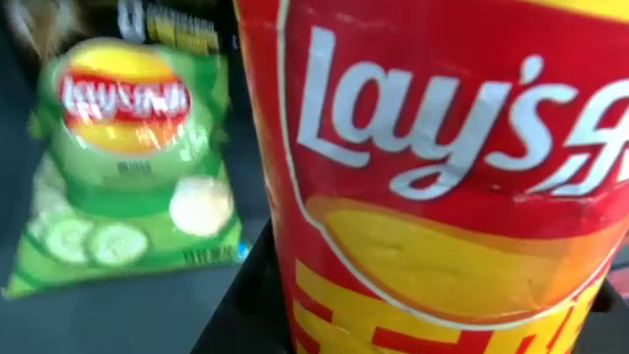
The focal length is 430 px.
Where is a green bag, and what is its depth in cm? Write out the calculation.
Position in the image: (133, 214)
Opposite edges: (100, 40), (125, 275)
Apparent size = sqrt((125 - 100)^2 + (275 - 40)^2) = 236 px
True size ≈ 15.6 cm
Depth = focal length * true size / apparent size = 430 * 15.6 / 236 = 28.4 cm
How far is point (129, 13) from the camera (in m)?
0.282
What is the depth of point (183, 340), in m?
0.302
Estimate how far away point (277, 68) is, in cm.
5.0
